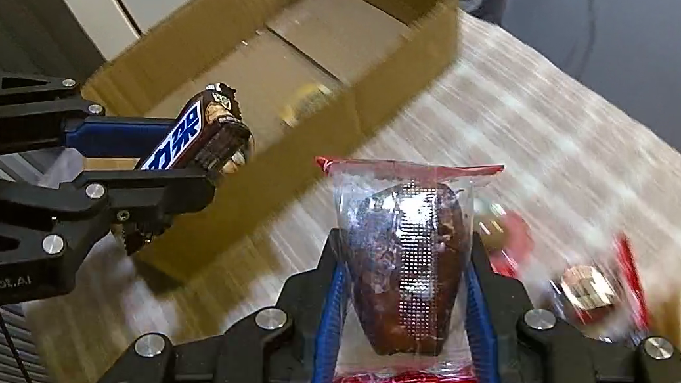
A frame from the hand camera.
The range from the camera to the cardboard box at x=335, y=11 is 33.8 cm.
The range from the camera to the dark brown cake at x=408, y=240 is 9.3 cm.
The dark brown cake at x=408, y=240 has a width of 2.8 cm.
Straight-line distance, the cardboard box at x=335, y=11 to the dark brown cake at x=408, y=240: 28.5 cm.
